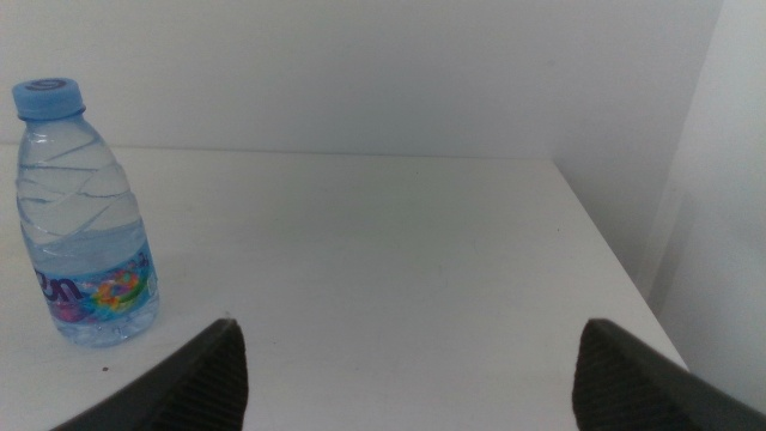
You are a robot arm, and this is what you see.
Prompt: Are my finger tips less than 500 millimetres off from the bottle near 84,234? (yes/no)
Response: yes

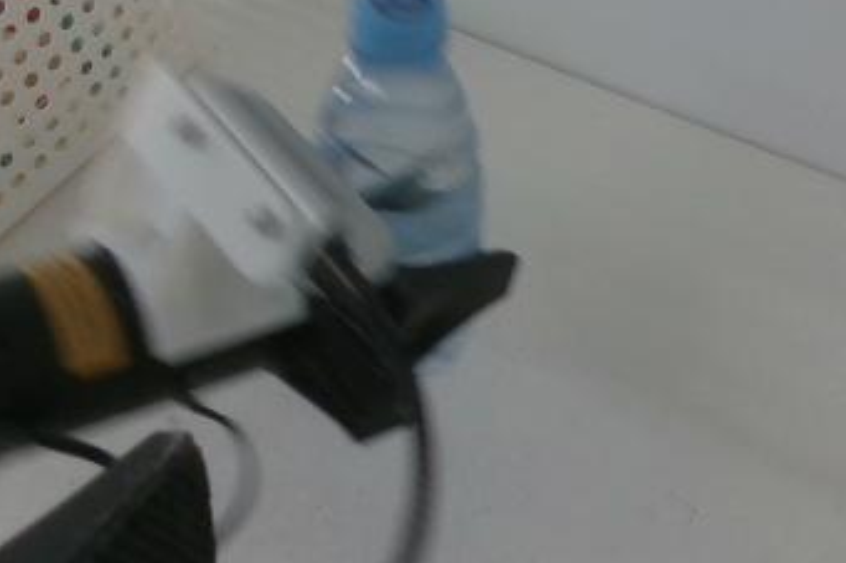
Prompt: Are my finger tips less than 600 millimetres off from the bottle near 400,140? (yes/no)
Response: yes

